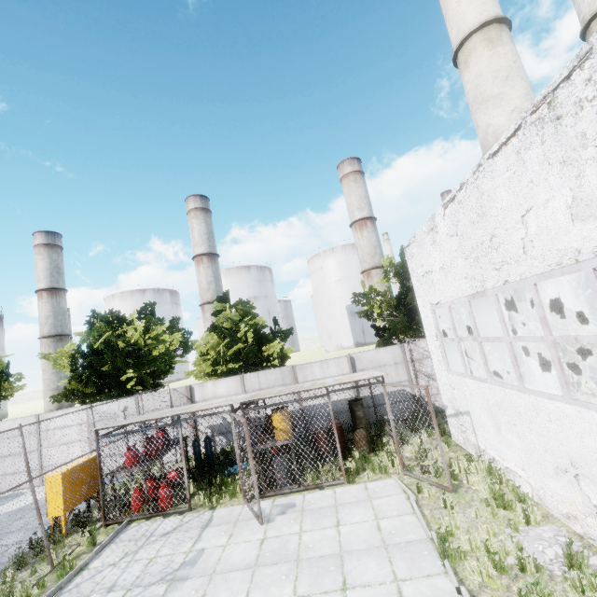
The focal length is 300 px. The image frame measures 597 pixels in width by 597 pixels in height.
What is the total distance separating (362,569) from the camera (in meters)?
6.12

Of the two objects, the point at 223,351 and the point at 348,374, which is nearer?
the point at 348,374

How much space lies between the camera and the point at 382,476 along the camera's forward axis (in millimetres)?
9883

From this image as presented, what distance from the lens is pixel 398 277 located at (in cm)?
1933

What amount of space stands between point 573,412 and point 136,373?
72.2 ft

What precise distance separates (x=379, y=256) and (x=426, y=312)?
52404mm

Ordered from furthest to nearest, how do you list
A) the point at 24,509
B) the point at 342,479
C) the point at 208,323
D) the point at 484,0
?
1. the point at 208,323
2. the point at 484,0
3. the point at 24,509
4. the point at 342,479

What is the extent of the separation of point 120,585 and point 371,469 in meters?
7.47

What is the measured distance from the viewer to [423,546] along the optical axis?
255 inches

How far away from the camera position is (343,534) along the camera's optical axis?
736 centimetres

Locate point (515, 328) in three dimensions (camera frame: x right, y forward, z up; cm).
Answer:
(866, 1191, -121)

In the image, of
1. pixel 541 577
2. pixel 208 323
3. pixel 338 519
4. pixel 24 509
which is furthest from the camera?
pixel 208 323

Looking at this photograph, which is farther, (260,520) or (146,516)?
(146,516)

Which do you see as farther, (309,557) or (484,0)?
(484,0)

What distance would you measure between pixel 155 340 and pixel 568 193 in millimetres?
22106

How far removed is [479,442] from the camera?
31.0 ft

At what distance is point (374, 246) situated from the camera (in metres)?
62.1

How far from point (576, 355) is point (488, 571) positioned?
10089mm

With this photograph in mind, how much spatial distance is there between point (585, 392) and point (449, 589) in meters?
10.4

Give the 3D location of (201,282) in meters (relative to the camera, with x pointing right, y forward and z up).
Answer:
(-21.14, 64.75, 3.54)

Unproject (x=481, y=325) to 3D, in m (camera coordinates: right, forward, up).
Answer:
(7.38, 12.02, -1.07)

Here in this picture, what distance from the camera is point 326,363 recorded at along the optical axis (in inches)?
617

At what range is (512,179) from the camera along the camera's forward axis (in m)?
5.87
